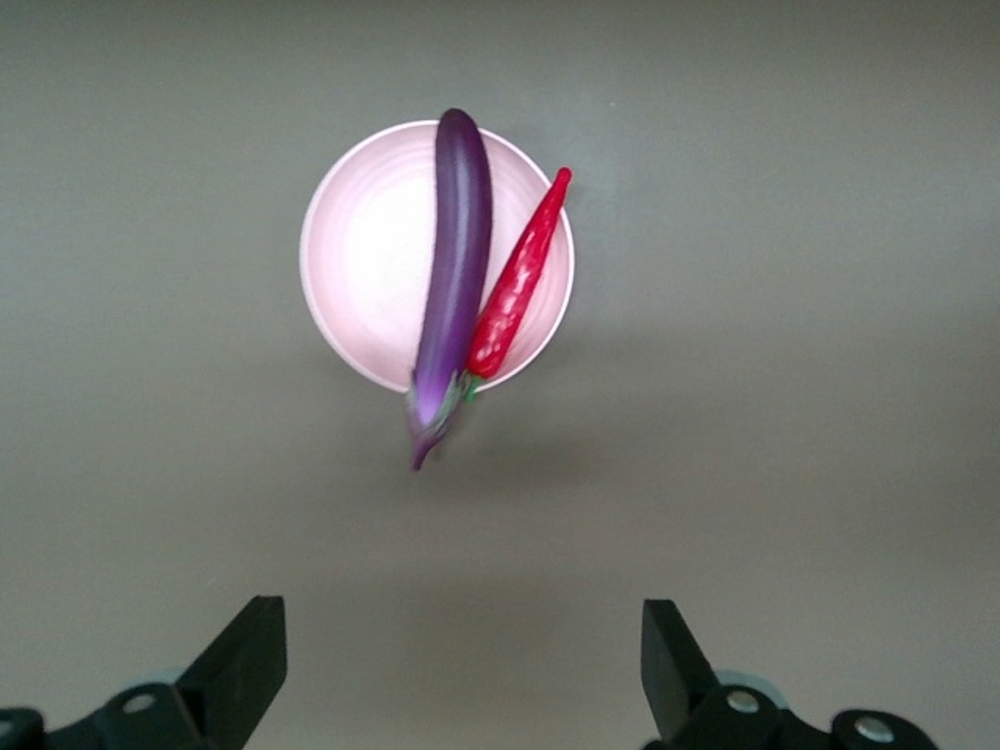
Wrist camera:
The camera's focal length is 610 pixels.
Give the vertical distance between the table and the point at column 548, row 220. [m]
0.041 metres
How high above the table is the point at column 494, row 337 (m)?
0.037 metres
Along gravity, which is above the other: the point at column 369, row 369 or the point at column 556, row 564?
The point at column 369, row 369
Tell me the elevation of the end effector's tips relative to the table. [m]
0.325 metres
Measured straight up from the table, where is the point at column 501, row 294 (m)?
0.035 metres
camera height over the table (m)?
0.476 metres
